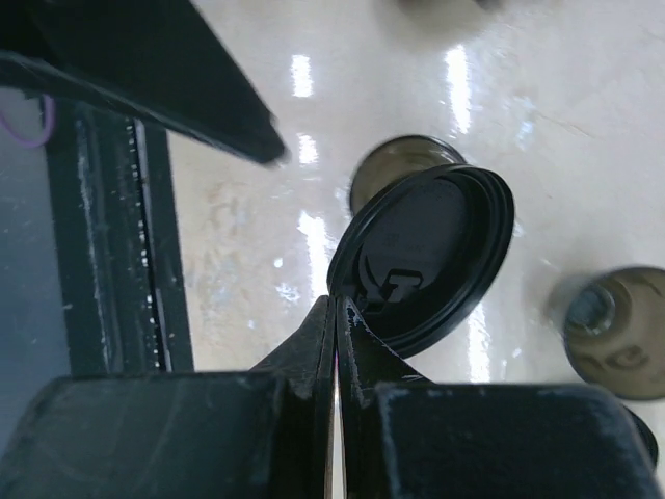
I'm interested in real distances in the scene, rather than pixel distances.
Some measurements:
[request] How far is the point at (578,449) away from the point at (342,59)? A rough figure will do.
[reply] Around 40 centimeters.
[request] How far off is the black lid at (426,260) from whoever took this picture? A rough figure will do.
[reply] Around 18 centimeters.
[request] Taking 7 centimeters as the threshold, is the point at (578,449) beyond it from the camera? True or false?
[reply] False.
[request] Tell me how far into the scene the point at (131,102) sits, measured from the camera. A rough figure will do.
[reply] Around 12 centimeters.
